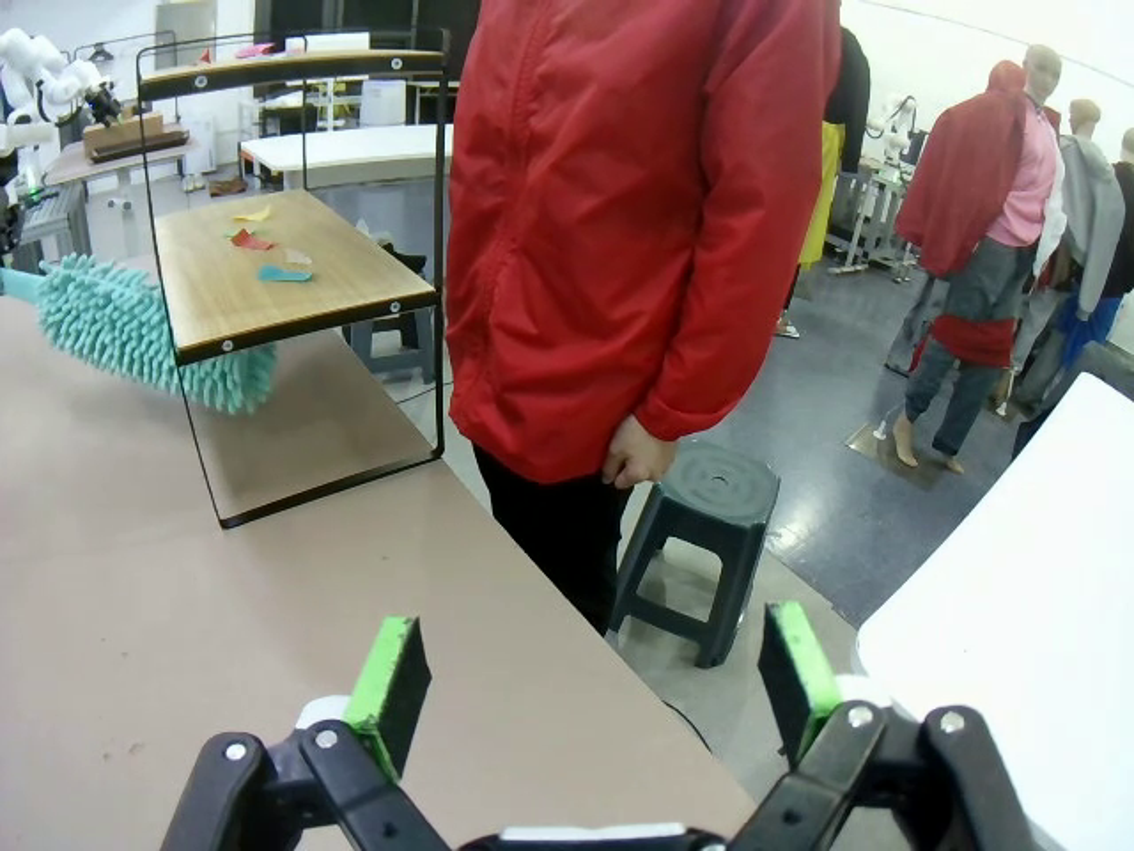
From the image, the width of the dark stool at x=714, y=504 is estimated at 11in.
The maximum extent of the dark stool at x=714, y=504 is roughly 17in.
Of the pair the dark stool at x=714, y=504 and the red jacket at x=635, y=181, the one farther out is the dark stool.
